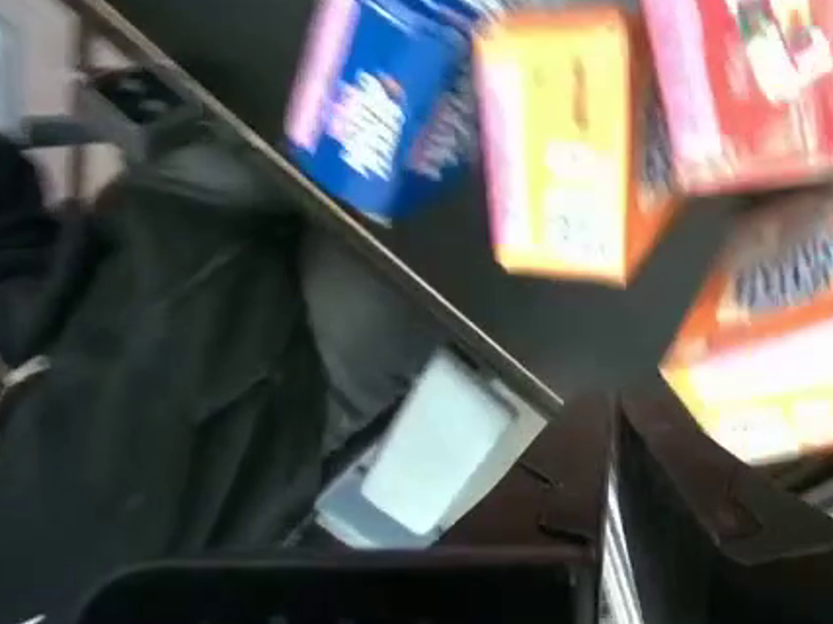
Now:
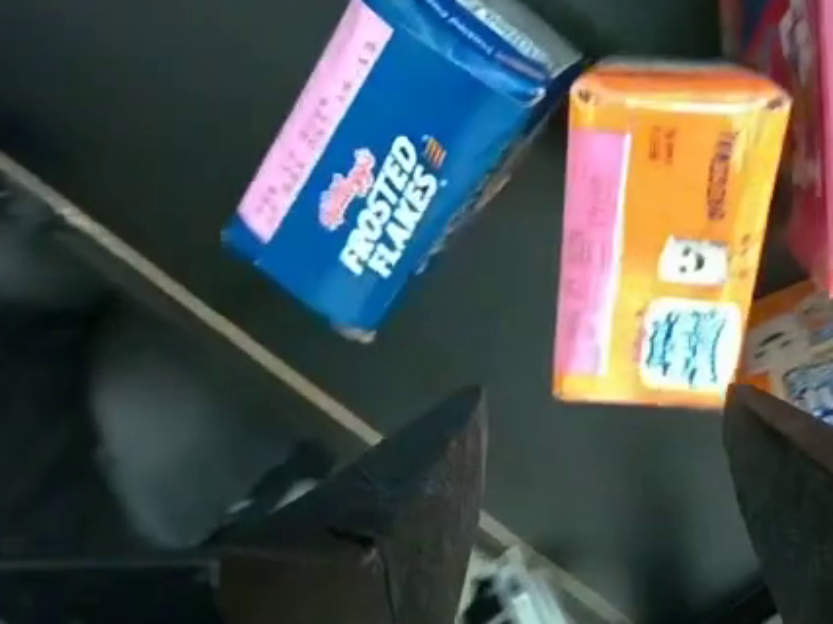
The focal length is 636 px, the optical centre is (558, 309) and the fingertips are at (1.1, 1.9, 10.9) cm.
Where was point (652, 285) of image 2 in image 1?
[546, 179]
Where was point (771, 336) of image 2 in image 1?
[755, 235]
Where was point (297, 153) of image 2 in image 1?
[316, 88]
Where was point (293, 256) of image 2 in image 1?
[328, 165]
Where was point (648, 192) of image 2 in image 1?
[534, 108]
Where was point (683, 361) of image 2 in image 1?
[578, 237]
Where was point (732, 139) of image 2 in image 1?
[583, 62]
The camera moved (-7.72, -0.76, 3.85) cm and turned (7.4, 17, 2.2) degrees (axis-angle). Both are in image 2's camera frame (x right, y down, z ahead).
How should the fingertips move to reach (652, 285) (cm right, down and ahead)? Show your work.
Match in image 1: (546, 179)
Lens distortion: small
Corrected for the turn = (546, 179) rotated by (-7.4, -17, -2.2) degrees = (348, 263)
Disparity in x = 348 - 652 = -304 px
Pixels from centre = 348 - 558 = -210 px
Depth = (focal length · move right - pixels from centre · move ahead) / disparity = (636 · (-7.72) - (-210) · 3.85) / (-304) = (-4909.92 - (-808.5)) / (-304) = -4101.42 / (-304) = 13.5 cm
Right of the camera = (x - centre x) · depth / focal length = (652 - 558) · 13.5 / 636 = 2.0 cm
Down from the camera = (y - centre y) · depth / focal length = (285 - 309) · 13.5 / 636 = -0.5 cm
Offset = (right, down, depth) - fingertips = (2.0, -0.5, 13.5) - (1.1, 1.9, 10.9) = (0.9, -2.4, 2.6) cm
Is that point where the fingertips would close? no
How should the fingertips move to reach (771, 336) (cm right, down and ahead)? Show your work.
Match in image 1: (755, 235)
Lens distortion: small
Corrected for the turn = (755, 235) rotated by (-7.4, -17, -2.2) degrees = (558, 316)
Disparity in x = 558 - 771 = -213 px
Pixels from centre = 558 - 558 = 0 px
Depth = (focal length · move right - pixels from centre · move ahead) / disparity = (636 · (-7.72) - 0 · 3.85) / (-213) = (-4909.92 - 0) / (-213) = -4909.92 / (-213) = 23.1 cm
Right of the camera = (x - centre x) · depth / focal length = (771 - 558) · 23.1 / 636 = 7.7 cm
Down from the camera = (y - centre y) · depth / focal length = (336 - 309) · 23.1 / 636 = 1.0 cm
Offset = (right, down, depth) - fingertips = (7.7, 1.0, 23.1) - (1.1, 1.9, 10.9) = (6.6, -0.9, 12.2) cm
Is that point where the fingertips would close? no
